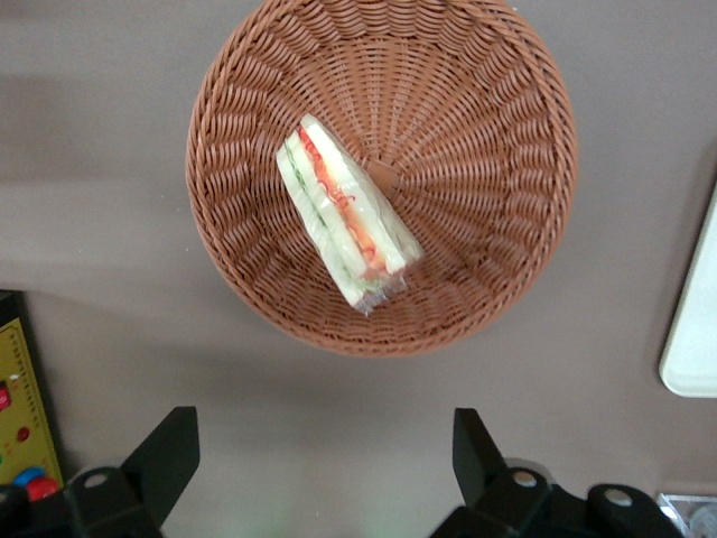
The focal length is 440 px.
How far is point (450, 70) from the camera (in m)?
0.335
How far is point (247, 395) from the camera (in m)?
0.468
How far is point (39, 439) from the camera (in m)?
0.458
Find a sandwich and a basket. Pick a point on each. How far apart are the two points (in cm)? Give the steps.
Sandwich: at (347, 212), depth ≈ 29.4 cm
Basket: at (511, 135), depth ≈ 34.8 cm
Offset across the image ≈ 14.7 cm
Depth offset = 34.8 − 29.4 = 5.4 cm
Distance = √(offset across the image² + depth offset²) = √(14.7² + 5.4²) = 15.7 cm
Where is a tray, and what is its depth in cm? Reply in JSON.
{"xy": [695, 325], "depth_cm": 42.3}
